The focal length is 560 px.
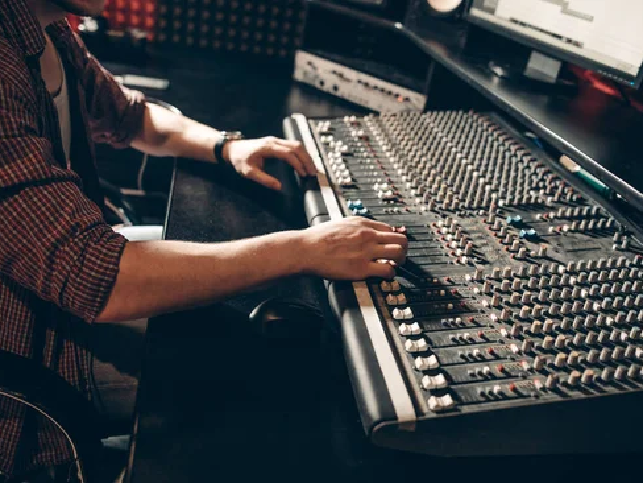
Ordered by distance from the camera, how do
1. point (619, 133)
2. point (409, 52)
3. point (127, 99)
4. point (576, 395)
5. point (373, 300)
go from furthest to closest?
point (409, 52)
point (127, 99)
point (619, 133)
point (373, 300)
point (576, 395)

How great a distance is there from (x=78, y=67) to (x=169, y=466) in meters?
0.95

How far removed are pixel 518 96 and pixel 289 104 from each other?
691 mm

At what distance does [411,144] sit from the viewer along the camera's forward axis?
1196 mm

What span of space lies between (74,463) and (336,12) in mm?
1385

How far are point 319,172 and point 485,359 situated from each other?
1.77ft

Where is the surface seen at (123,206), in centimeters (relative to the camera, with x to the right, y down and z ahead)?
(-51, -9, 146)

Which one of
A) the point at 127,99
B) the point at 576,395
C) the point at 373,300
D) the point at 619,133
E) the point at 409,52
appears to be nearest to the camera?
the point at 576,395

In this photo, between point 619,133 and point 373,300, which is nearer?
point 373,300

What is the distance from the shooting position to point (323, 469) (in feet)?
2.08

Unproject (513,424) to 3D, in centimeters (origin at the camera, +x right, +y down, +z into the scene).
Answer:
(21, 20, 61)

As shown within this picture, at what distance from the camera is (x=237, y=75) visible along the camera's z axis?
183cm

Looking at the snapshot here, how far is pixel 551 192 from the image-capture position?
105cm

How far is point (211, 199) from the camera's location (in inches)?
44.0

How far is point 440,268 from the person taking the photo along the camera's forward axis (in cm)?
82

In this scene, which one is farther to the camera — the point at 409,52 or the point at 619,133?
the point at 409,52

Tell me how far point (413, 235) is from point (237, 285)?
0.98 ft

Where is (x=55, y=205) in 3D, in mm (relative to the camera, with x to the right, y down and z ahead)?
(-322, -44, 685)

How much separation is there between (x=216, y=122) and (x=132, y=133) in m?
0.22

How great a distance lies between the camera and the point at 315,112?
1591 millimetres

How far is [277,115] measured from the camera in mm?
1556

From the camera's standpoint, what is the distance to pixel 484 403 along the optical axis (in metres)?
0.61

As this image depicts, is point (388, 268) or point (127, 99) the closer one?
point (388, 268)
